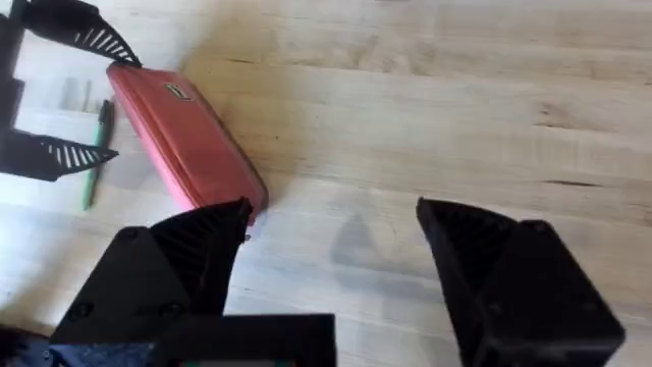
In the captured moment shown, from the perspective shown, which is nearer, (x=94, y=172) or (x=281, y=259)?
(x=281, y=259)

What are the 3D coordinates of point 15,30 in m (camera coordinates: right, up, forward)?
(-0.276, 0.130, 0.327)

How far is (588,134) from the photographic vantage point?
396 mm

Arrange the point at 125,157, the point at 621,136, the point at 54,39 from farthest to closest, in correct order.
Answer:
the point at 125,157
the point at 621,136
the point at 54,39

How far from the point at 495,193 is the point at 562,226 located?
2.90 inches

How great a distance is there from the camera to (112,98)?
1.644 feet

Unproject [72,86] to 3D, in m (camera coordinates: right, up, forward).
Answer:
(-0.356, 0.127, 0.515)

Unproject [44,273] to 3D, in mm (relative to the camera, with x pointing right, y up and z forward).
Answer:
(-370, -124, 481)

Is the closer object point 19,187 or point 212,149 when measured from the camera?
point 212,149

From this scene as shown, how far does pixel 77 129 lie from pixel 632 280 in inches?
26.61

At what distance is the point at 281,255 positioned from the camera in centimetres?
43.2

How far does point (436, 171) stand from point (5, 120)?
42.0cm

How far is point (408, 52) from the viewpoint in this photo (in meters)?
0.442

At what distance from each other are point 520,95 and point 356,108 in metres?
0.182

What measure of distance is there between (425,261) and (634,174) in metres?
0.231

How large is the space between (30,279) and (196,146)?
31.1cm

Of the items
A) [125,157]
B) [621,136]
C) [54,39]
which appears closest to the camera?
[54,39]

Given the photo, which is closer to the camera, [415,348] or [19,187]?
[415,348]

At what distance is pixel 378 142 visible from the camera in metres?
0.432

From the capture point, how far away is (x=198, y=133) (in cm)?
40.9

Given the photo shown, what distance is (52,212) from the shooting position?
0.492 m

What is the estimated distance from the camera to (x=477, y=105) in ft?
1.376

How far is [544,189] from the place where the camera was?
0.395 m
